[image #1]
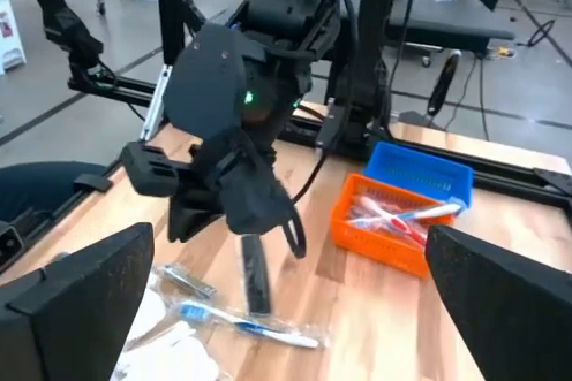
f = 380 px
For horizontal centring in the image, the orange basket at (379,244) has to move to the left.
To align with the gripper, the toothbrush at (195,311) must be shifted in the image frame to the right.
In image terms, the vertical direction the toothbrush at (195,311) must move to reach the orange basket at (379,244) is up.
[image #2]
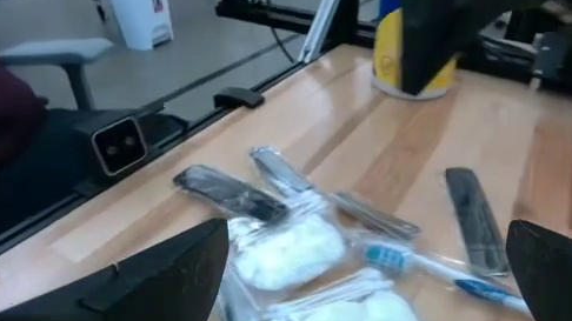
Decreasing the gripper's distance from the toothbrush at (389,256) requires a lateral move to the right.
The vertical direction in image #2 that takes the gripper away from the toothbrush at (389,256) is up.
